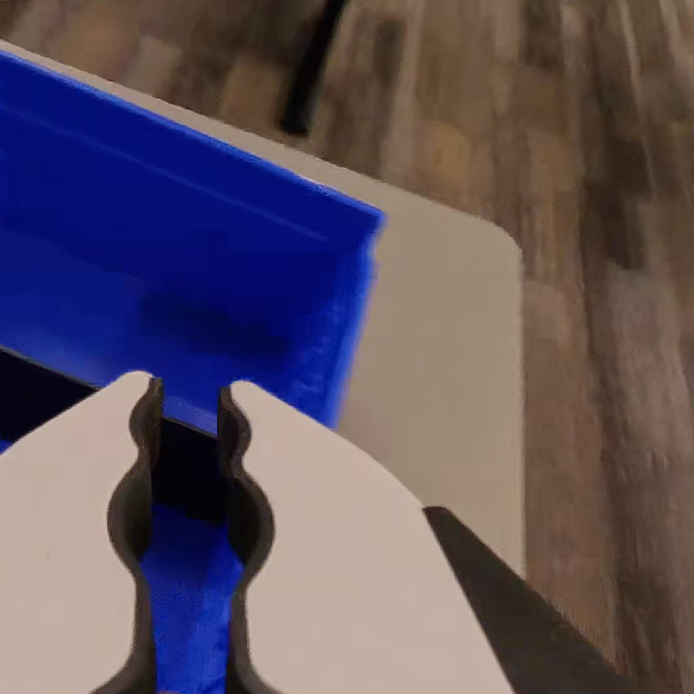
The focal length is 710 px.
<question>How far from the camera would you say the surface at x=687, y=671 is?
A: 1.4 m
B: 0.7 m
C: 2.7 m</question>
<answer>A: 1.4 m</answer>
<question>Taking depth into account, what's the distance between the surface at x=603, y=559 and the surface at x=687, y=671?
A: 0.1 m
B: 0.2 m</question>
<answer>B: 0.2 m</answer>
<question>camera to the surface at x=415, y=439 distance pls
A: 1.6 m
B: 0.4 m
C: 0.8 m</question>
<answer>B: 0.4 m</answer>
